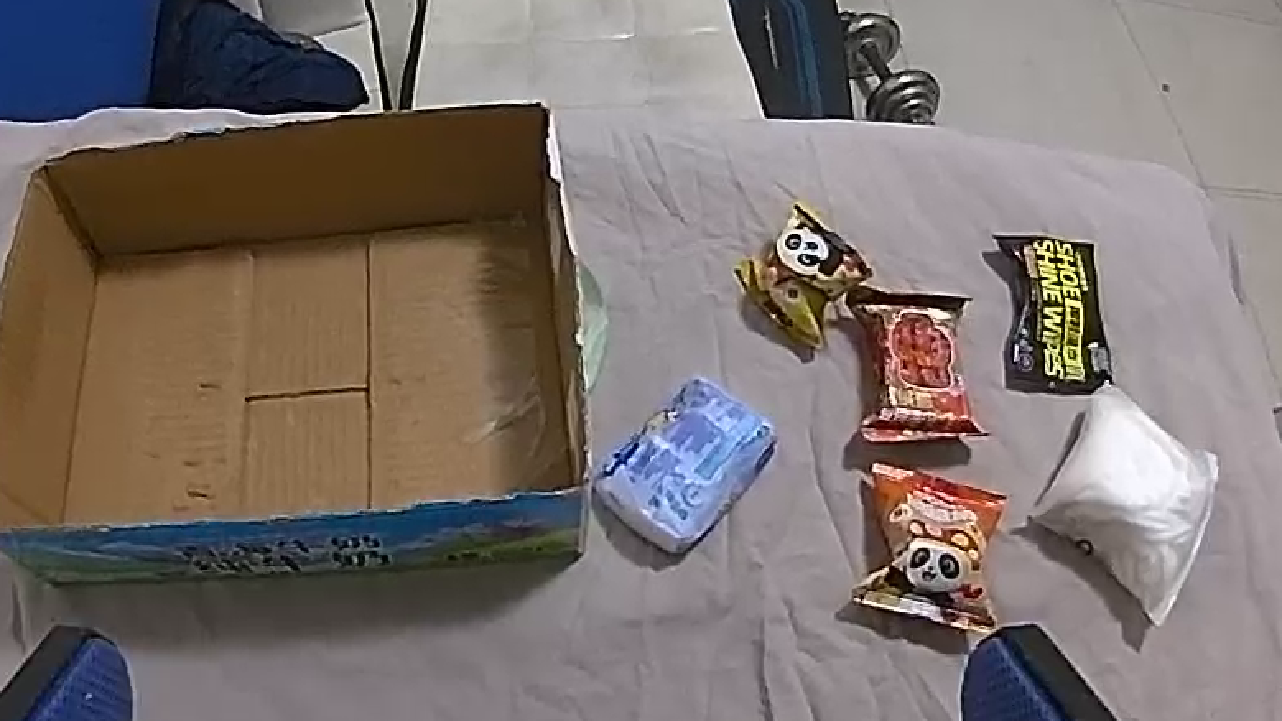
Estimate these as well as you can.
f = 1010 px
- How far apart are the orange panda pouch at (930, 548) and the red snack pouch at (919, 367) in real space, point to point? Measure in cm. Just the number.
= 12.8
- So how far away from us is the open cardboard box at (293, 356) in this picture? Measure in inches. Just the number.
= 25.0
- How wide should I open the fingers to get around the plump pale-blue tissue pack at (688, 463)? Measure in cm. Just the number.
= 6.8
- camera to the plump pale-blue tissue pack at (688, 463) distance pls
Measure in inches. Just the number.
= 22.2
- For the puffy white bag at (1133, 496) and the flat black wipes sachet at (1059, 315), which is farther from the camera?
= flat black wipes sachet
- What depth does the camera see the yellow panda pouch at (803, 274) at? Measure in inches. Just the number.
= 24.4
